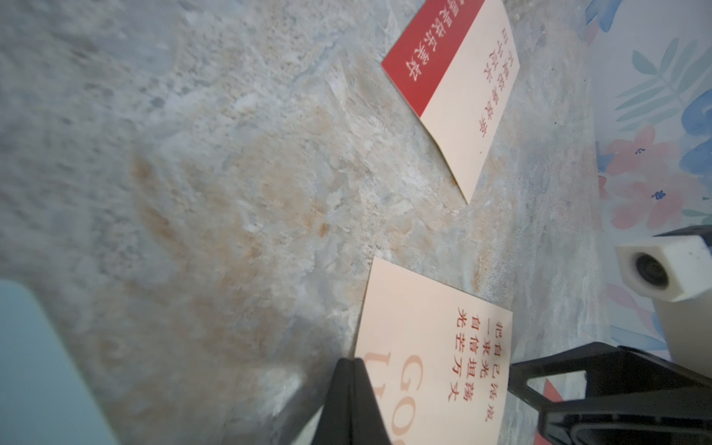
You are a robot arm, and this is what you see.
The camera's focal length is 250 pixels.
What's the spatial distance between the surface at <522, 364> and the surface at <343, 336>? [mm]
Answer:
156
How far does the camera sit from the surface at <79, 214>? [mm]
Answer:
57
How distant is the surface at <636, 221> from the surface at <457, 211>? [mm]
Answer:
454
